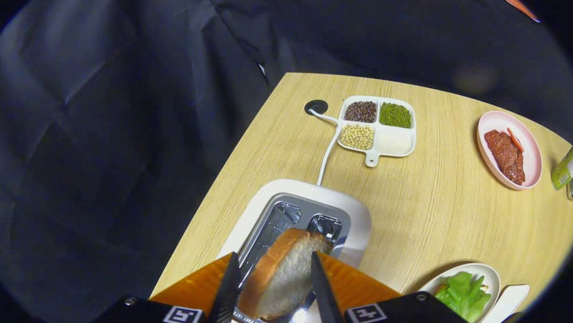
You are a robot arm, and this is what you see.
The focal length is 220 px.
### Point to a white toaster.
(356, 218)

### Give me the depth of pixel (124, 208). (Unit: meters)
0.620 m

